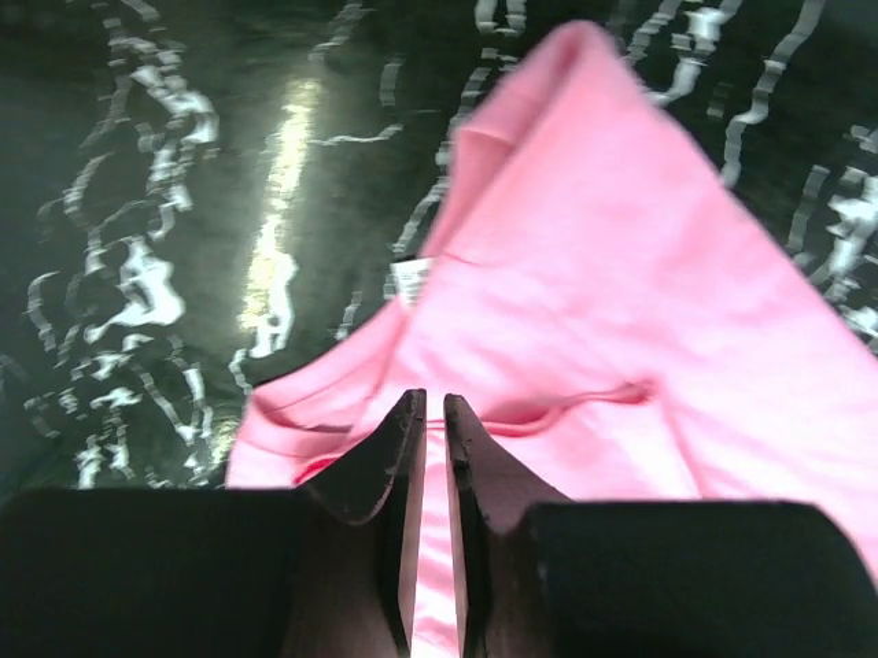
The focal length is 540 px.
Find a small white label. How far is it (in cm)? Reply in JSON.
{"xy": [409, 273], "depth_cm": 21.8}
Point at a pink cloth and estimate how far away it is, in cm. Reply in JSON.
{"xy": [623, 325], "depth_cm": 22.6}
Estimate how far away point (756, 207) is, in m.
0.205
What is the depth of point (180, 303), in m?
0.228
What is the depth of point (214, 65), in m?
0.184
